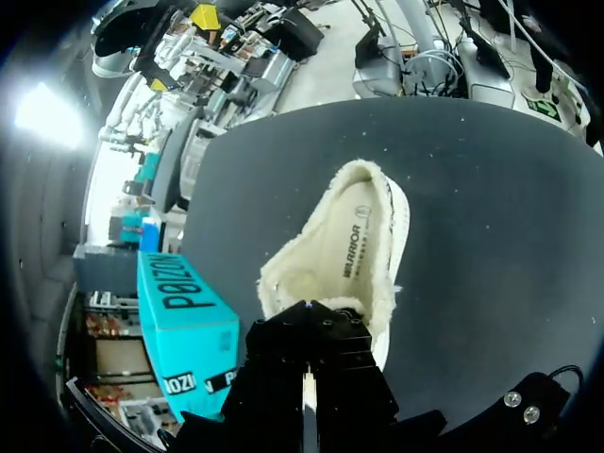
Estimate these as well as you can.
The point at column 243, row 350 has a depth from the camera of 31.4 cm.
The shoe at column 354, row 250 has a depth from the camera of 18.2 cm.
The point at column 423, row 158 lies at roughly 17.3 cm from the camera.
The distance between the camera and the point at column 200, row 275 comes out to 44.6 cm.
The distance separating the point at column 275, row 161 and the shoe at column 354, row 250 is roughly 21.5 cm.
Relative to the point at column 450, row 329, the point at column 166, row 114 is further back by 273.2 cm.
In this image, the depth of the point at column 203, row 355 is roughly 26.3 cm.
